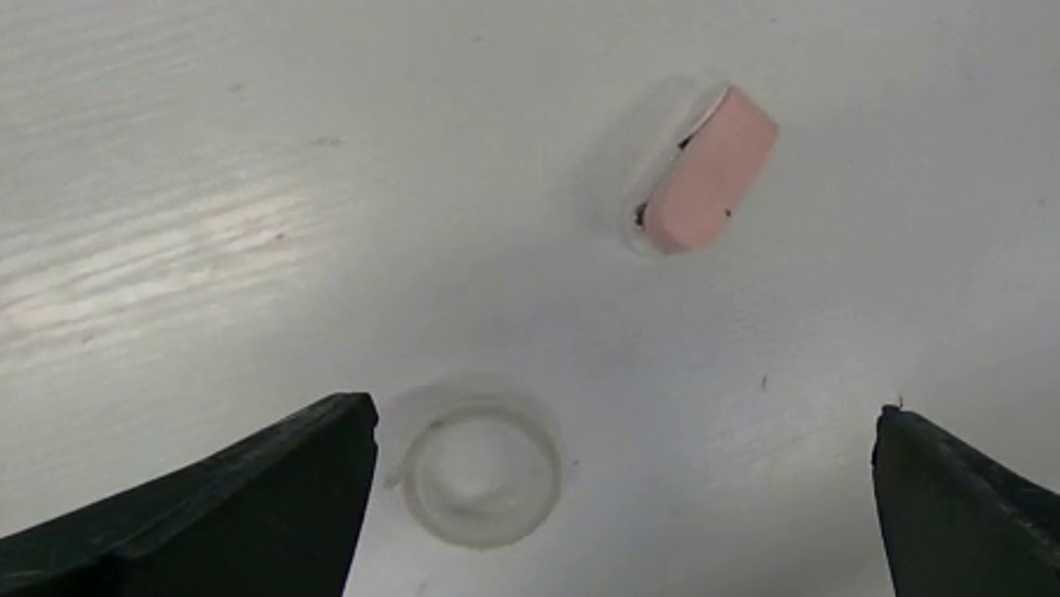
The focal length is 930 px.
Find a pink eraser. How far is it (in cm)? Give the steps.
Position in the image: (689, 205)
Opposite edges: (660, 251), (756, 105)
Apparent size = √((756 − 660)² + (251 − 105)²) = 175 px
Real size ≈ 6.0 cm
Depth = focal length × real size / apparent size = 930 × 6.0 / 175 = 31.9 cm
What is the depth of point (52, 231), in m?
0.27
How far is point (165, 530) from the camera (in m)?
0.09
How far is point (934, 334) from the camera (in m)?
0.37
